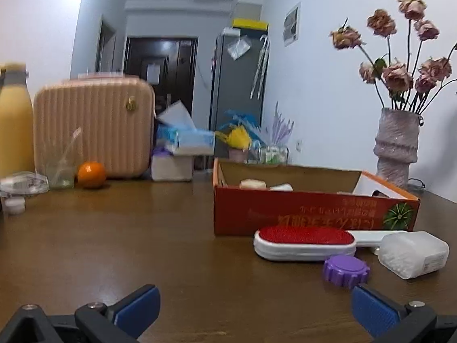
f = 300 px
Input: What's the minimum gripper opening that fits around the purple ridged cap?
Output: Maybe 5 centimetres.
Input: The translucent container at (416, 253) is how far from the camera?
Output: Roughly 32 centimetres.
